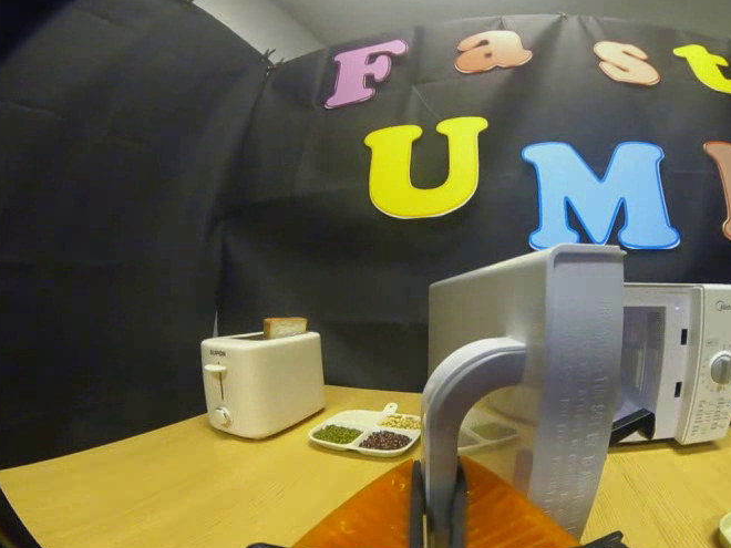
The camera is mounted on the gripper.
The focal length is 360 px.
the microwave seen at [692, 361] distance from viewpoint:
0.291 m.
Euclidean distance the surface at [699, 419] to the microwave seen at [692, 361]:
0.089 m.
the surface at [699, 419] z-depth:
0.264 m.
